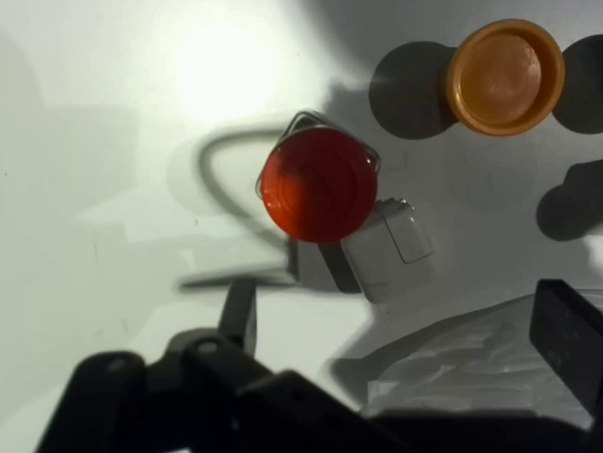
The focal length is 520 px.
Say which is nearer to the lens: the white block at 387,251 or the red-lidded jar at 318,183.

The red-lidded jar.

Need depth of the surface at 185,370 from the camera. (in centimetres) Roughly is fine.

11 centimetres.

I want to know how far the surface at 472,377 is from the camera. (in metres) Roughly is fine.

0.28 metres.

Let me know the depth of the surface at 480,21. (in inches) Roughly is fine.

11 inches.

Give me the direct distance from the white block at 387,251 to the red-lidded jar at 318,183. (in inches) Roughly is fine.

4 inches.

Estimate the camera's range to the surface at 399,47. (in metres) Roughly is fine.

0.28 metres.

